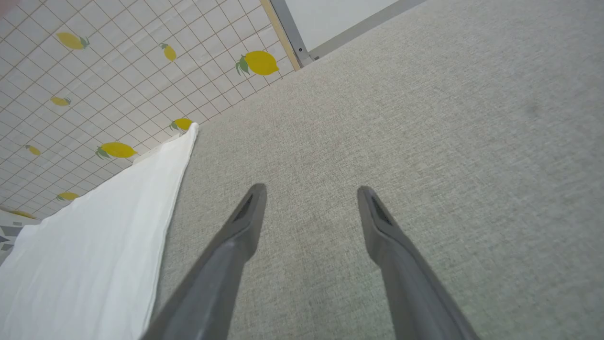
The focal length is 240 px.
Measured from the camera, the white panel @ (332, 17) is 81 centimeters away.
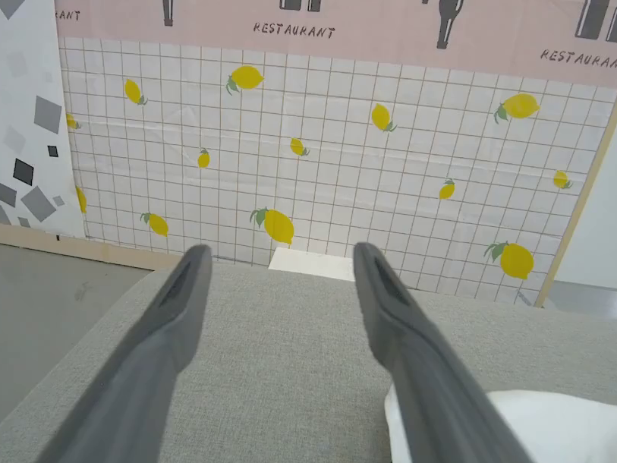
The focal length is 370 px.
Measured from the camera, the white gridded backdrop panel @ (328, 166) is 89 centimeters away.
